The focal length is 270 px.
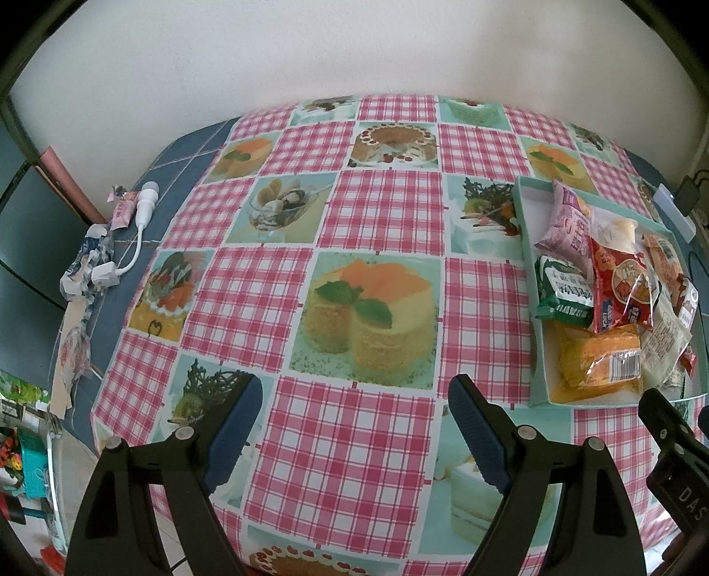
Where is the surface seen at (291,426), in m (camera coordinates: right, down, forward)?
(-0.046, 0.091, 0.187)

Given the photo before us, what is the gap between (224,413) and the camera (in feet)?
0.256

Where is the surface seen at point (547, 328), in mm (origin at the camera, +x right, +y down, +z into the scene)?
(144, 18, 164)

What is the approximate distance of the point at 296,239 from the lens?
268 millimetres

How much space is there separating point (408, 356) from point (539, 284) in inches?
4.63

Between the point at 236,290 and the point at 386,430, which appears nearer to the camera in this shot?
the point at 386,430

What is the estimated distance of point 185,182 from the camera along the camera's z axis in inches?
15.00

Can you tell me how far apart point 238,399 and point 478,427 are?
0.083 meters

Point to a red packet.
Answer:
(621,284)

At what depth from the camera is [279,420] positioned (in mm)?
190

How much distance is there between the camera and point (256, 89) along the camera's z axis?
0.419 m

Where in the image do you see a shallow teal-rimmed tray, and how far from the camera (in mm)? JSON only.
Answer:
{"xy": [525, 231], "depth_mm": 198}

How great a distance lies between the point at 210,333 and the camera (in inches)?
9.28

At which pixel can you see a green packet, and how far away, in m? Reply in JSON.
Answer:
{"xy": [561, 288], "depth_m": 0.145}

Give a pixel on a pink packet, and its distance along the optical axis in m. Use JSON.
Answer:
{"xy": [567, 222], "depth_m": 0.183}

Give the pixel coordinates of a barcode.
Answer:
(625, 365)

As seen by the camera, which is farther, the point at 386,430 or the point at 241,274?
the point at 241,274

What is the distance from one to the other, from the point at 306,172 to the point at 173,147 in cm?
50.5

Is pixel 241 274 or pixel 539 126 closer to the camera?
pixel 241 274

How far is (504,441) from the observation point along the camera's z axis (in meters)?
0.064

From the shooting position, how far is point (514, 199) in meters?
0.240

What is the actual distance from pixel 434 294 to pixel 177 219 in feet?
1.215
